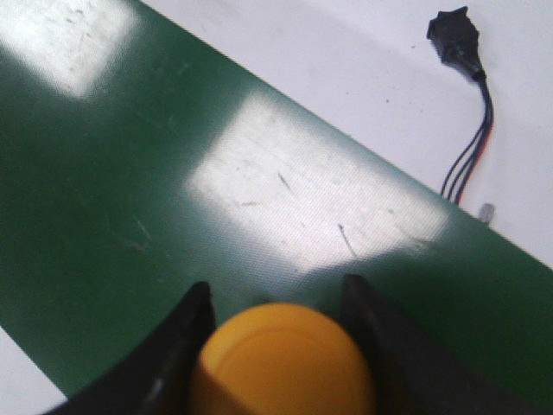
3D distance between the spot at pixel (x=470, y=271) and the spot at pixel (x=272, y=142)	8.6 centimetres
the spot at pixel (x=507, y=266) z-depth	14.5 centimetres
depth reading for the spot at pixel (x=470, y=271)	14.7 centimetres
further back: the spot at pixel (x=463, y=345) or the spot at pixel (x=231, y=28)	the spot at pixel (x=231, y=28)
